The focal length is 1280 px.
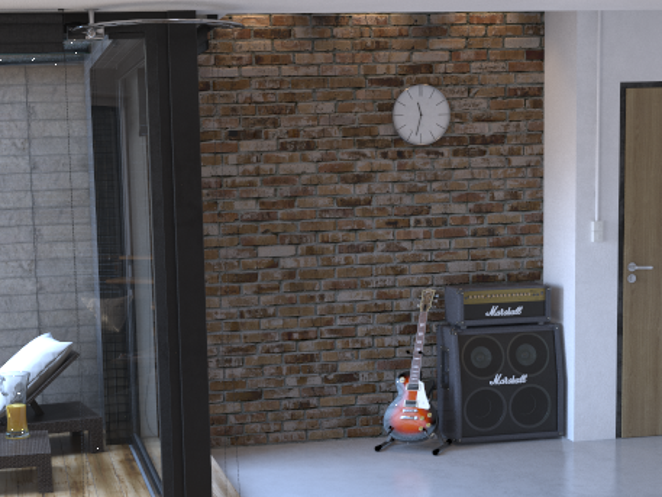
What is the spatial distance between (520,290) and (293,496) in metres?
2.09

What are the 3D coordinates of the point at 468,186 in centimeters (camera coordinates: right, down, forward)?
(84, -38, 804)

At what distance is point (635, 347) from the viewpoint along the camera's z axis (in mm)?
7862

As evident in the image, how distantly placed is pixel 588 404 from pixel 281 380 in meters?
1.86

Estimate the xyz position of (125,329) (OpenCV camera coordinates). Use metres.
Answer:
(-0.74, 0.29, 4.60)

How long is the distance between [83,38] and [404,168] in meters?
3.67

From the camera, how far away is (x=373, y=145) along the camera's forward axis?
7.87 m

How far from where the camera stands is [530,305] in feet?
25.8

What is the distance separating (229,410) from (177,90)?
11.9ft

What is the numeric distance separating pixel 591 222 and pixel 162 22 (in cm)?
411

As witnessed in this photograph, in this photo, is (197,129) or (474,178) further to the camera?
(474,178)

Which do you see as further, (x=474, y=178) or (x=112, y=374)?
(x=474, y=178)

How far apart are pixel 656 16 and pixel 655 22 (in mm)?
33

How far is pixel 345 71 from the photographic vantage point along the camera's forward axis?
780 cm

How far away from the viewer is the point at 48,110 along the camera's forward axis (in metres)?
4.56

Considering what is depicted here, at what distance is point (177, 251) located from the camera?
452 centimetres

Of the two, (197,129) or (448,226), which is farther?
(448,226)

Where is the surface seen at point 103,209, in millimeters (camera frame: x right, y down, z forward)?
(-813, -140, 4574)

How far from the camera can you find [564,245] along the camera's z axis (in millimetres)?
7884

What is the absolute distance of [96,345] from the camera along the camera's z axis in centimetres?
461

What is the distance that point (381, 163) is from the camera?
7896 mm
